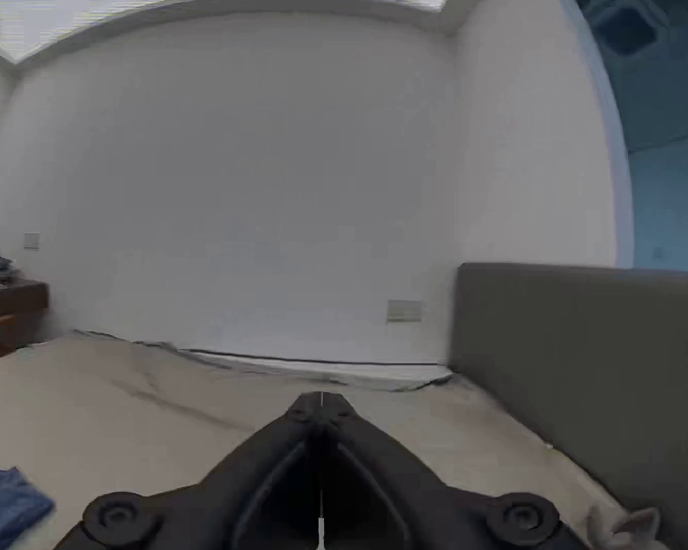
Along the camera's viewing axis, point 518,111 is 92.3 cm out.
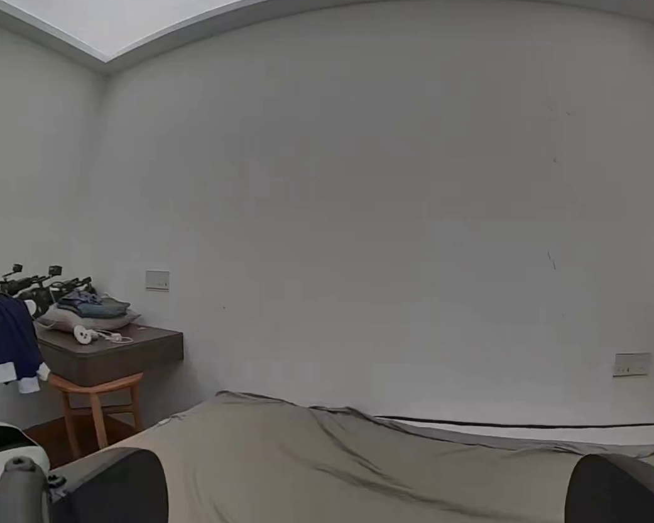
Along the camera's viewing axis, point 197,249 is 167.3 cm out.
